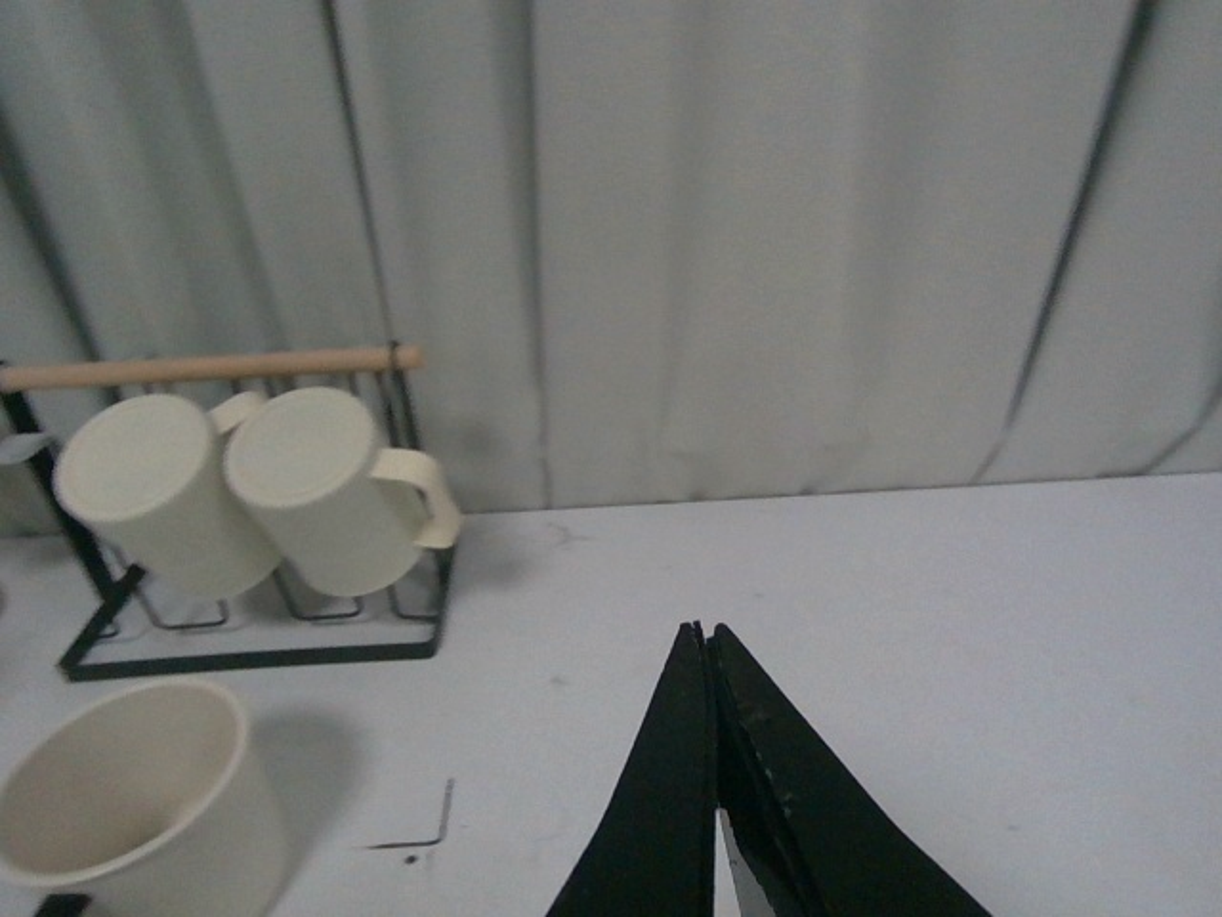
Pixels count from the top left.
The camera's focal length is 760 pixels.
If a plate must go to the left of both the cup and the white mug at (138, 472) in the image, which one must it go beside, the cup or the white mug?

the white mug

Which direction, left or right as seen by the camera, moves the white mug horizontally farther from the cup?

left

